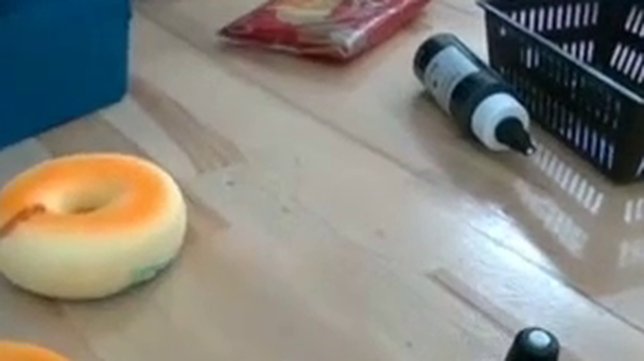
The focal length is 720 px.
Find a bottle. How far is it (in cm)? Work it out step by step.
Position in the image: (465, 86)
Edge pixels: (453, 120), (500, 77)
Span in pixels = sqrt((500 - 453)^2 + (120 - 77)^2) = 64 px
True span: about 3.3 cm
Depth = focal length * true span / span in pixels = 720 * 3.3 / 64 = 37.1 cm
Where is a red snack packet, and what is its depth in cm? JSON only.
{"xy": [334, 16], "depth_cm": 50.5}
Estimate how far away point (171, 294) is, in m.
0.295
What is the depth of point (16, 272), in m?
0.279
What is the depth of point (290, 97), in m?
0.440
